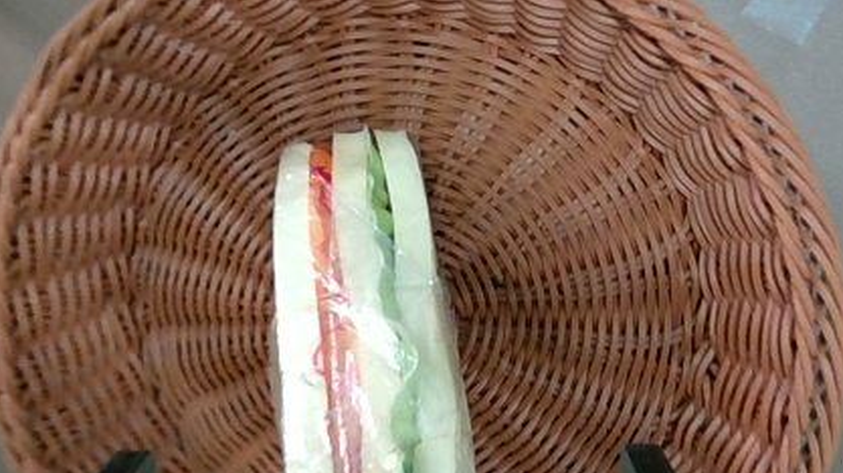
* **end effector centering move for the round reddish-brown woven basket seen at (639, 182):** 8cm to the right; 3cm up
